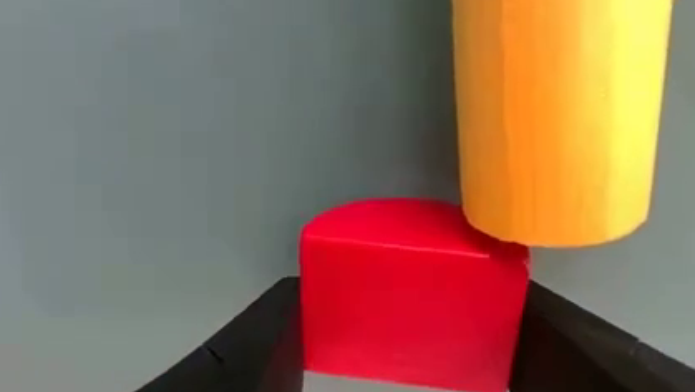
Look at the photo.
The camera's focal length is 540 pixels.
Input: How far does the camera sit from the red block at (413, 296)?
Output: About 91 millimetres.
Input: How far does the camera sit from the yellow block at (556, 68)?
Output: About 70 millimetres.
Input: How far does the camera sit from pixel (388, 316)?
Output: About 93 millimetres.
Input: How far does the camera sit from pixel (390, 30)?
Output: About 96 millimetres.
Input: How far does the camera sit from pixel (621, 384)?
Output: About 63 millimetres.
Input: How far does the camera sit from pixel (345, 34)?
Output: About 97 millimetres.
